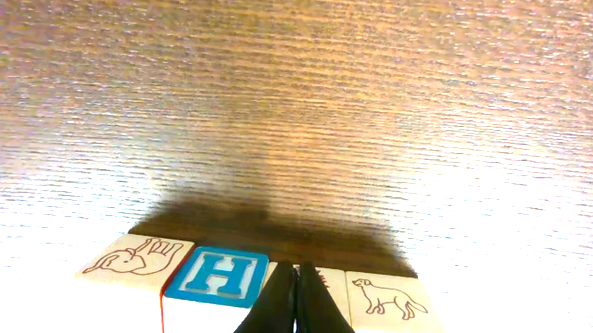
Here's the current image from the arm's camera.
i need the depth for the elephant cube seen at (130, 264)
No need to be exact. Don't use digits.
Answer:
One hundred five millimetres
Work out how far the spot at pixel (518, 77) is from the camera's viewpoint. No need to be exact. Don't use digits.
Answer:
Ninety-five millimetres
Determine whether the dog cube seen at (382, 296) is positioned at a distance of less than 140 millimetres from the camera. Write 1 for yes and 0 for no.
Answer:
1
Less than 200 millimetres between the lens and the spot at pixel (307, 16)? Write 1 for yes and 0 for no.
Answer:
1
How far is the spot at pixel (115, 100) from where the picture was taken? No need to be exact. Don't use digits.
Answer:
One hundred eight millimetres
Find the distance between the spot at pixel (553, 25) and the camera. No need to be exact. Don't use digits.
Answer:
Ninety millimetres
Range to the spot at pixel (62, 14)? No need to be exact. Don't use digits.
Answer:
One hundred one millimetres
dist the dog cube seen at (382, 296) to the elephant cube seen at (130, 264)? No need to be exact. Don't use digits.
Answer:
Ninety millimetres
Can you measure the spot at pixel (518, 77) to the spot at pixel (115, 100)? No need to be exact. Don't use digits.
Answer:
One hundred thirty-seven millimetres
